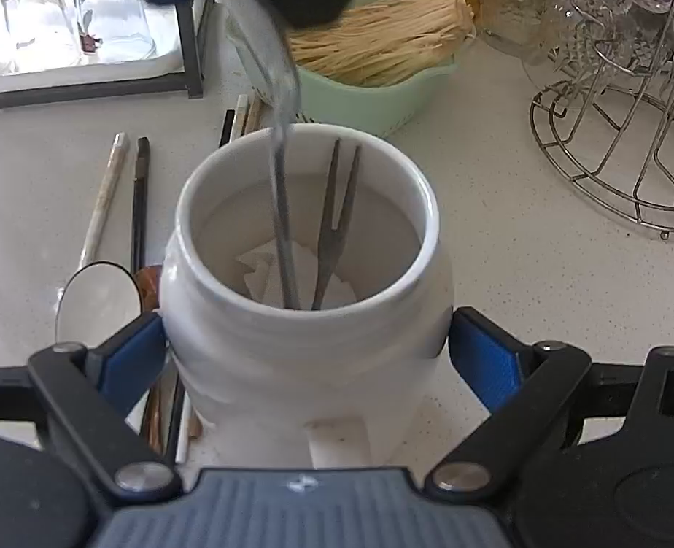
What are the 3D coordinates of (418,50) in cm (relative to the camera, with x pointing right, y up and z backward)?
(4.8, 12.6, -28.6)

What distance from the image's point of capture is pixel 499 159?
1.104 ft

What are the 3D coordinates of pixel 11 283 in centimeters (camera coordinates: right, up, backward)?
(-17.7, -1.0, -25.6)

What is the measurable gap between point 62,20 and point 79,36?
0.025 meters

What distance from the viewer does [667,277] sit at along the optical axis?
0.919ft

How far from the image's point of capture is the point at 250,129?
0.338m

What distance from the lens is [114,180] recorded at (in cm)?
30.7

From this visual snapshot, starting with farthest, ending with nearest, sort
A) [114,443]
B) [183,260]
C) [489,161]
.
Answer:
1. [489,161]
2. [183,260]
3. [114,443]

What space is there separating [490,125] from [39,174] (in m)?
0.310

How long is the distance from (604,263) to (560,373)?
23.2cm

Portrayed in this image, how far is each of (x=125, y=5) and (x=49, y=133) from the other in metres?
0.118

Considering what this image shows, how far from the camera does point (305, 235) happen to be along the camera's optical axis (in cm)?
15.7

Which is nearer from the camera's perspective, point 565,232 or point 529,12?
point 565,232

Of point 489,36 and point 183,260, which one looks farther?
point 489,36

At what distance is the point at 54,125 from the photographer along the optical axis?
1.116 ft

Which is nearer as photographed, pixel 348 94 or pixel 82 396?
pixel 82 396

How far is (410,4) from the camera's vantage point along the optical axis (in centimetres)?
29.3

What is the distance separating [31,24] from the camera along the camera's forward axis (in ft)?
1.156

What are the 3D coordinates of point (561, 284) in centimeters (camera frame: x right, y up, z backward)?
(12.2, -0.8, -27.7)

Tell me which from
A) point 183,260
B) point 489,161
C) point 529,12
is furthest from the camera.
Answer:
point 529,12

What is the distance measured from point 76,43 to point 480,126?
0.323 m

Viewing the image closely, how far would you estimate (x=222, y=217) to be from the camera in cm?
13.9

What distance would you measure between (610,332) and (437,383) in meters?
0.103
